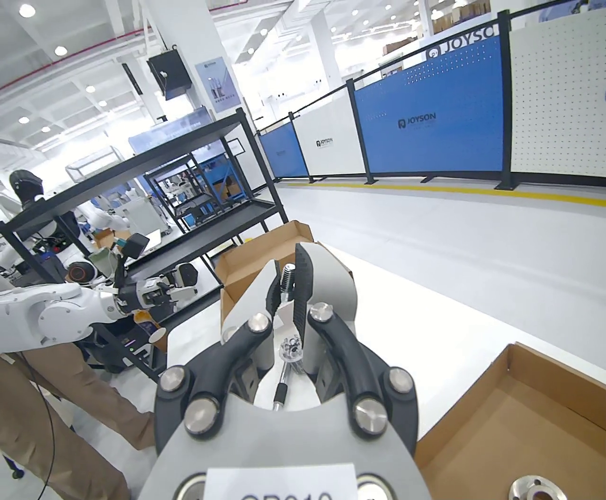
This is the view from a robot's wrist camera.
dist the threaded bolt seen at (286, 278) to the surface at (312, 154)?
~353 cm
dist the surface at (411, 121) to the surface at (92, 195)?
~224 cm
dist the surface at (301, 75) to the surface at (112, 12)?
~324 cm
